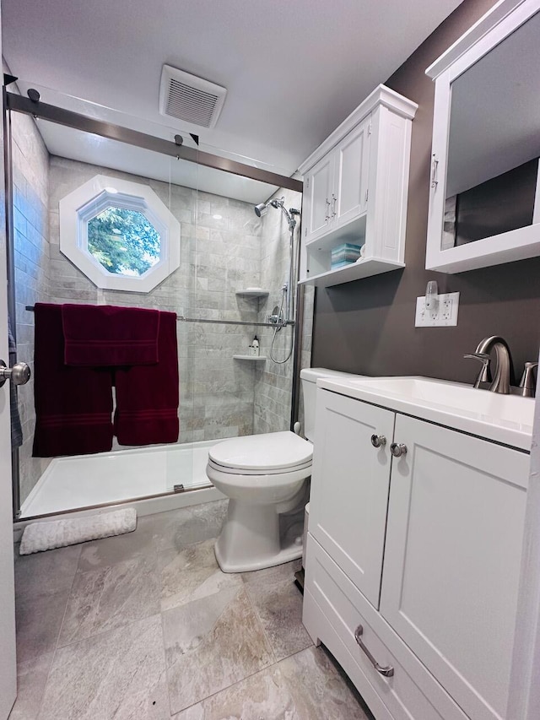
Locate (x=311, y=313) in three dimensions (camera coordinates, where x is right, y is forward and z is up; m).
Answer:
(0.28, 1.95, 0.31)

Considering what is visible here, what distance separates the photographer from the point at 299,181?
6.47 feet

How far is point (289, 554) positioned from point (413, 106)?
6.77ft

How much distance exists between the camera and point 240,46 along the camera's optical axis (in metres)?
1.26

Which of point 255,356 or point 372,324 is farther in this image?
point 255,356

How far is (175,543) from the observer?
1504 millimetres

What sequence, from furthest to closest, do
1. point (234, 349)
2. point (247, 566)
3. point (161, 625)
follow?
1. point (234, 349)
2. point (247, 566)
3. point (161, 625)

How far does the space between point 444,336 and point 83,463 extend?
2.23 meters

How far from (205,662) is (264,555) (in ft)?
1.55

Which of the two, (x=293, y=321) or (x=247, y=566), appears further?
(x=293, y=321)

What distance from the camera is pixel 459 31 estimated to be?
1090 millimetres

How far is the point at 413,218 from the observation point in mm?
1219

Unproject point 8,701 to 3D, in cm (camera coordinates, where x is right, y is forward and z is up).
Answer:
(-71, 79, -93)

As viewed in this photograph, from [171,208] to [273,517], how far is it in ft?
6.83

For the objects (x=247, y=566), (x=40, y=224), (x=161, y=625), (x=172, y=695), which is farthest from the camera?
(x=40, y=224)

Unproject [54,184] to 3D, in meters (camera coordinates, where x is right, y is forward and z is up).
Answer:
(-1.35, 1.83, 1.09)

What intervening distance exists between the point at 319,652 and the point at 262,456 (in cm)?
69

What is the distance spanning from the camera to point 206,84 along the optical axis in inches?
56.0

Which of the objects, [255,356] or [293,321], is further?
[255,356]

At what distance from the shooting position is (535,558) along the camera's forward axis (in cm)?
26

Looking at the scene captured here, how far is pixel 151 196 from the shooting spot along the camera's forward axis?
208 cm

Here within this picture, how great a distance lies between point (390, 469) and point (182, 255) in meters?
2.07

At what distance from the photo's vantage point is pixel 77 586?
4.07 feet
